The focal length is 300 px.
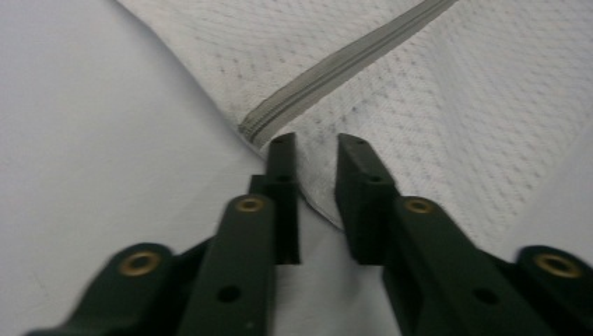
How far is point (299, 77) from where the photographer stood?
0.420 feet

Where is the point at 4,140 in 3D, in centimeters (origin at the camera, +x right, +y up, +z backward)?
(-11.2, 1.1, -11.6)

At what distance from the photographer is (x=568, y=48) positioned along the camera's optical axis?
0.531ft

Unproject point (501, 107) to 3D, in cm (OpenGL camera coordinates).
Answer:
(9.5, 2.8, -14.0)

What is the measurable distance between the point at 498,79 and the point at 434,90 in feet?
0.143

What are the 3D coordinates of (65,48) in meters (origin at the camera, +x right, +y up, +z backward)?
(-0.106, 0.055, -0.138)

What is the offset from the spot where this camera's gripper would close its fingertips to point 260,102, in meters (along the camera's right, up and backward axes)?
(-0.019, 0.021, -0.010)

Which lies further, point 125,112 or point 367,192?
point 125,112

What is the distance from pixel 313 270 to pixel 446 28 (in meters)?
0.146

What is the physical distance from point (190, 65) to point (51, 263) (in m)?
0.087

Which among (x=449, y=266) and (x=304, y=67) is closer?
(x=449, y=266)

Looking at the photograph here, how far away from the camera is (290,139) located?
0.327 feet

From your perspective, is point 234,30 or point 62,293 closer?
point 62,293

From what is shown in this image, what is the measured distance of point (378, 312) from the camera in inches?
3.92

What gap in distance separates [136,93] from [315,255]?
101 millimetres

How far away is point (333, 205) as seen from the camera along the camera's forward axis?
101 mm

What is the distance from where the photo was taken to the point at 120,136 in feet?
0.395

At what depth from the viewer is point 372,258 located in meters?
0.081

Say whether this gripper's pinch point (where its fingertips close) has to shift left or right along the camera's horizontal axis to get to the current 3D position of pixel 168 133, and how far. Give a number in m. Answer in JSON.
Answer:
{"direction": "left", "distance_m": 0.057}

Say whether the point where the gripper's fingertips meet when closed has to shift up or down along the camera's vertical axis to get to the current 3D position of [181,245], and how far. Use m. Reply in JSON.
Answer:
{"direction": "down", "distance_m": 0.031}

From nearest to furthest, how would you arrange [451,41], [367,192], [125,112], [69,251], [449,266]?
[449,266], [367,192], [69,251], [125,112], [451,41]

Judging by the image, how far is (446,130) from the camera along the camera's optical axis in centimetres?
12.4

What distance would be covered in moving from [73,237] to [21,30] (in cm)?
10.9

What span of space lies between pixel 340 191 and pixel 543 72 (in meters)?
0.139

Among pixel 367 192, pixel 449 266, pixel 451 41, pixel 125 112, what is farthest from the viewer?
pixel 451 41

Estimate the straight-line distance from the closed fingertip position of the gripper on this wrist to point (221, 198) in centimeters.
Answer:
3.6

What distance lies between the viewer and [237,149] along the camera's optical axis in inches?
4.40
